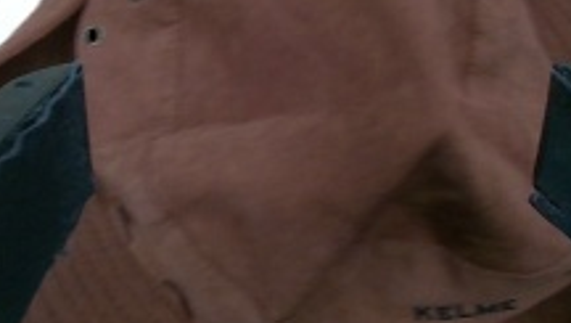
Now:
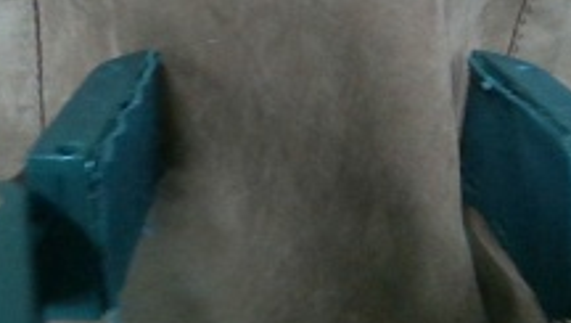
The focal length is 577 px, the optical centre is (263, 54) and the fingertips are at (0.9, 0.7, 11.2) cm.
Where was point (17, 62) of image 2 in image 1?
[163, 69]
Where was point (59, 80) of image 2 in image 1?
[193, 78]
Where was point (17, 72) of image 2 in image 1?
[162, 76]
